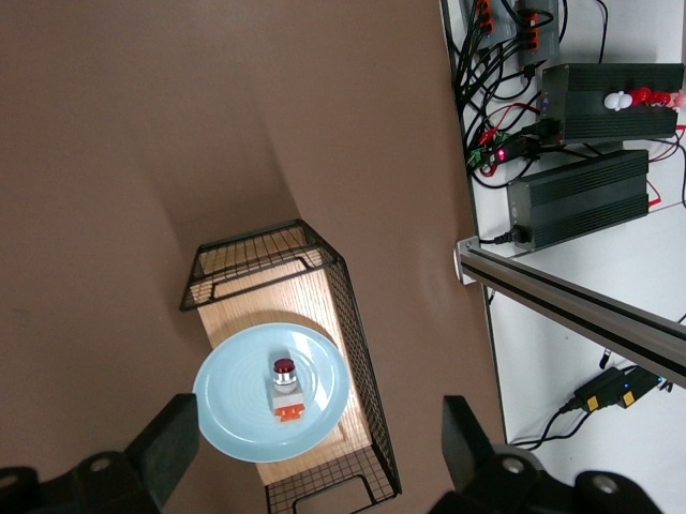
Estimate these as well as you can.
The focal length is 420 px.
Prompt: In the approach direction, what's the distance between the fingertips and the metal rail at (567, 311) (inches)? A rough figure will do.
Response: roughly 12 inches

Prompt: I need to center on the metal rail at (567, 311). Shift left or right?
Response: right

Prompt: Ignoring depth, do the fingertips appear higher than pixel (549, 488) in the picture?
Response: yes

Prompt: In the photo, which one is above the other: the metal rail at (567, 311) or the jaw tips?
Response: the metal rail at (567, 311)

